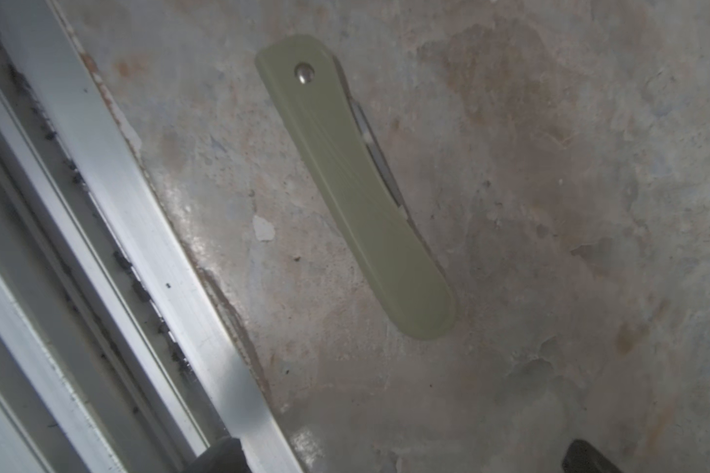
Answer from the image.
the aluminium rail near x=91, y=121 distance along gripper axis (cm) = 5
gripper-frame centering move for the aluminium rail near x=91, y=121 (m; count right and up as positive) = [-0.10, 0.08]
